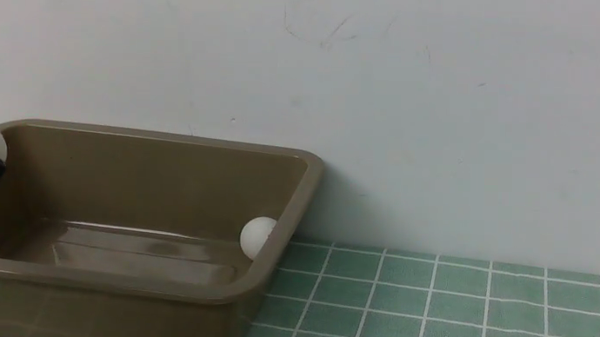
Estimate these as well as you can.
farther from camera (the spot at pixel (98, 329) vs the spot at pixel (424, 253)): The spot at pixel (424, 253).
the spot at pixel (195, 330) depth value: 54.3 centimeters.
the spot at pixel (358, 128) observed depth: 66.8 centimeters.
